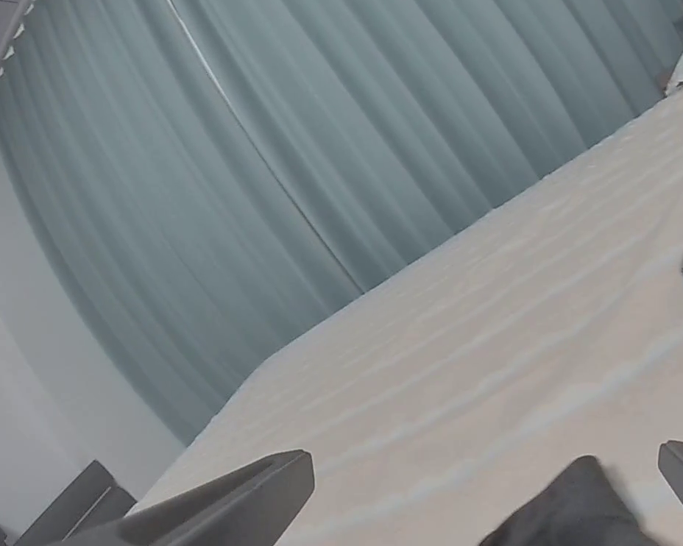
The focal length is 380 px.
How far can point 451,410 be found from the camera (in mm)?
273

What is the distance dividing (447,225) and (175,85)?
50.26 inches

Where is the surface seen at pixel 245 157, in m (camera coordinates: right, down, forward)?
(-0.395, -0.449, 1.531)

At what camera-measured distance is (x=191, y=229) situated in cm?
173.9

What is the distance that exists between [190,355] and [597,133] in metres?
2.106

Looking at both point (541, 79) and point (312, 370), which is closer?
point (312, 370)

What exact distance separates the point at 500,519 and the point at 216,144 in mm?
1655

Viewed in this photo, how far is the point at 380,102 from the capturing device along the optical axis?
1269 millimetres

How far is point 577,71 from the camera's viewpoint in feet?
3.249

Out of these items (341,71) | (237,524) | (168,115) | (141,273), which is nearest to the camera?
(237,524)

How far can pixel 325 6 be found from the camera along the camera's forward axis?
4.008ft

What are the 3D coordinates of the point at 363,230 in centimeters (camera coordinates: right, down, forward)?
(7.8, -15.6, 143.2)

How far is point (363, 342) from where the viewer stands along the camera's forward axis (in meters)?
0.651

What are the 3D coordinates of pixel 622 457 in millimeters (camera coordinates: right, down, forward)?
(118, 86, 127)

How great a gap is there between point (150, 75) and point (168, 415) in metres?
1.837

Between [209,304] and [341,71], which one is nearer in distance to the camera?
[341,71]

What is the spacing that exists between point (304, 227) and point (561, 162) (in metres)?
0.982

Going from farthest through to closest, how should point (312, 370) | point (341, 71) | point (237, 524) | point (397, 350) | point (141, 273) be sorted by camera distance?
point (141, 273) > point (341, 71) > point (312, 370) > point (397, 350) > point (237, 524)

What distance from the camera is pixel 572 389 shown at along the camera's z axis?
19.0 cm

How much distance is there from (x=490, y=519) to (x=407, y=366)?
261mm

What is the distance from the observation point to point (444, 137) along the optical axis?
1.221 meters

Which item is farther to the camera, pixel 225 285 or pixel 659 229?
pixel 225 285

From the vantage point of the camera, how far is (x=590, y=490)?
0.385ft
